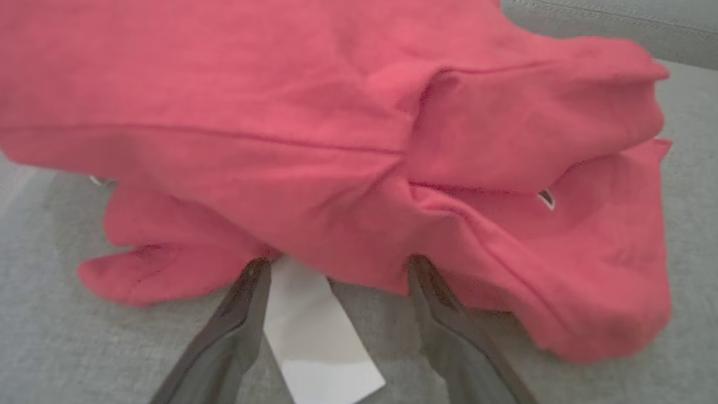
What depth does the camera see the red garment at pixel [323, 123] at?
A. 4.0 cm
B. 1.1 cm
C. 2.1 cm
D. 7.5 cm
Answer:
D
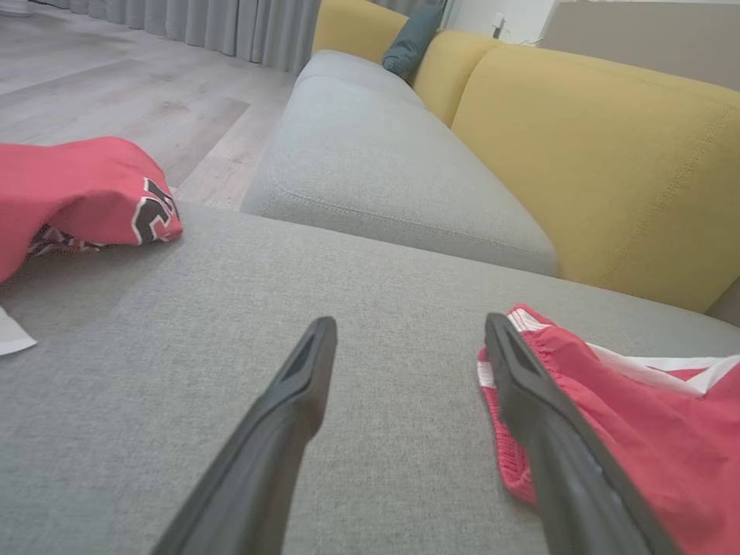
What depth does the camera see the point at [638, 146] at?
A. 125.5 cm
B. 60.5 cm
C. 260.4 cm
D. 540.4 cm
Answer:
B
